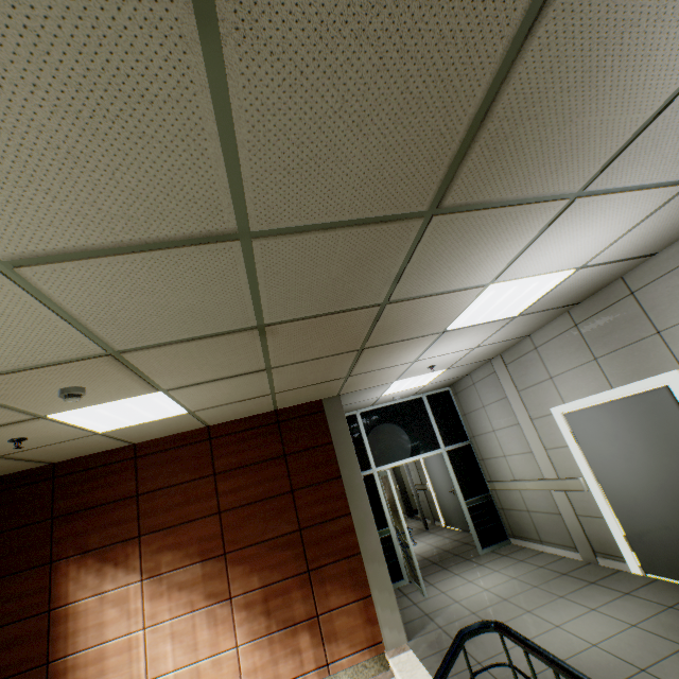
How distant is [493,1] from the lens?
1.02 meters

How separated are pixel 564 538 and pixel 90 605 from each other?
6.70 m

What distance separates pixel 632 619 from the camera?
3504 millimetres

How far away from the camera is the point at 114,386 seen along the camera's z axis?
9.29 feet

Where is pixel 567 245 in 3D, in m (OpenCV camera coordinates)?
(1.81, -0.75, 2.70)

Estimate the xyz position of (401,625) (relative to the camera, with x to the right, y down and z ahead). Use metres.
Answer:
(0.80, 3.67, 4.36)

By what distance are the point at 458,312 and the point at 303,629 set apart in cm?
431

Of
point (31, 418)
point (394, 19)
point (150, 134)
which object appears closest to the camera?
point (394, 19)

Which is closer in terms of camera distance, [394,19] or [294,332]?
[394,19]

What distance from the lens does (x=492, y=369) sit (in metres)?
6.31

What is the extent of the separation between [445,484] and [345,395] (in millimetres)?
5359

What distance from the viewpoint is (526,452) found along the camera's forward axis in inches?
231

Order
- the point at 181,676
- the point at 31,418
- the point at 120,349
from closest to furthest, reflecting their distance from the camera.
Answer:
1. the point at 120,349
2. the point at 31,418
3. the point at 181,676

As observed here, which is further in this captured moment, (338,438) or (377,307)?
(338,438)

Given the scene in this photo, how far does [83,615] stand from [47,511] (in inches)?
52.3

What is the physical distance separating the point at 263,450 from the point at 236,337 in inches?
115

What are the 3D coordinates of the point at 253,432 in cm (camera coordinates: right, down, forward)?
(-130, 139, 509)

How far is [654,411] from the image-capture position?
3.76 meters

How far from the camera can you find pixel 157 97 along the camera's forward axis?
39.8 inches

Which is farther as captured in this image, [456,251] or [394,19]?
[456,251]

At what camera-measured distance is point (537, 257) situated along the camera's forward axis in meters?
2.74

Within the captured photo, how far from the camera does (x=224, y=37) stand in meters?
0.93

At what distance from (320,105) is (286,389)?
3569 millimetres
